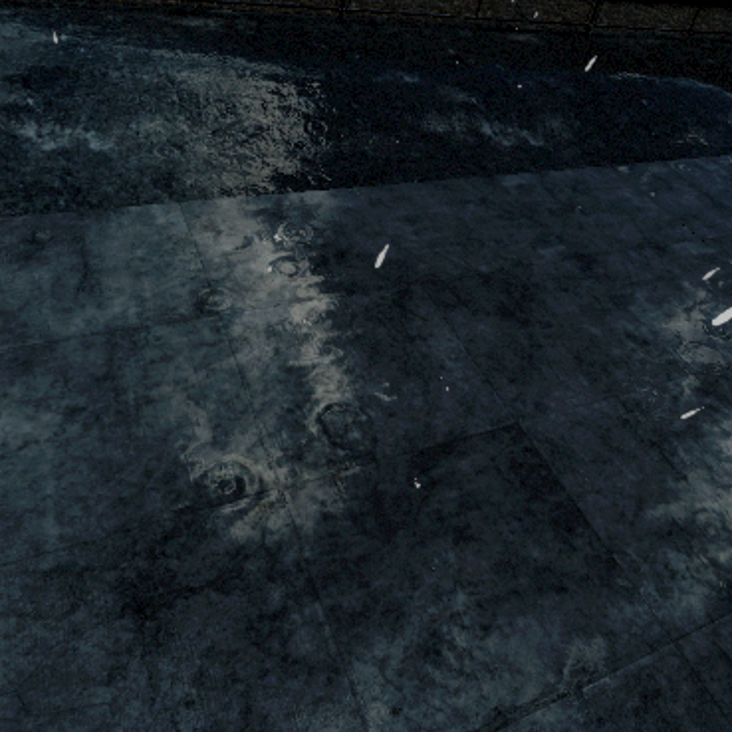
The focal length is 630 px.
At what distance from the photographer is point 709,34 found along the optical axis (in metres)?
10.6

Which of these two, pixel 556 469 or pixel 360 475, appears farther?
pixel 556 469

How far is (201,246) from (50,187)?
185 centimetres

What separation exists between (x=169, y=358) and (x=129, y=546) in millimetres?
1106

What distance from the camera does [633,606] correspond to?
2927 mm

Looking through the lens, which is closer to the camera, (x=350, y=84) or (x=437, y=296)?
(x=437, y=296)

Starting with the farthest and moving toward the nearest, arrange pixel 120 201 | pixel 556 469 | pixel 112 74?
1. pixel 112 74
2. pixel 120 201
3. pixel 556 469

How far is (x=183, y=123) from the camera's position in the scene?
19.9 feet

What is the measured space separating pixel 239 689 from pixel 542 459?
1847 mm

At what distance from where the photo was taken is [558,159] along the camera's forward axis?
6985mm

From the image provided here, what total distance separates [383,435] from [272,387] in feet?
2.17

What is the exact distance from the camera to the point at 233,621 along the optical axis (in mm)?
2632

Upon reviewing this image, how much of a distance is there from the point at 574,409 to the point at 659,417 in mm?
535

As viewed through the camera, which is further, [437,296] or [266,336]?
[437,296]

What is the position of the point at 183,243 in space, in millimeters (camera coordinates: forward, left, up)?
(4243, 1224, 841)

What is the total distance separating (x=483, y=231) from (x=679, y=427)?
2056 millimetres

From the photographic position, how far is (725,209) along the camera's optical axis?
228 inches

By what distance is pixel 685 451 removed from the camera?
362 centimetres

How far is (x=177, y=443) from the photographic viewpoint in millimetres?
3163

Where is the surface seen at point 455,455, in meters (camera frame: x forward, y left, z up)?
(3.36, -0.47, -0.45)

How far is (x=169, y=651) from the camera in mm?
2524

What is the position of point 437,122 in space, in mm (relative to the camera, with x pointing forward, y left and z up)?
(6942, -809, 2766)

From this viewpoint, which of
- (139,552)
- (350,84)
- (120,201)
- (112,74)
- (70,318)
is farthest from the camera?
(350,84)
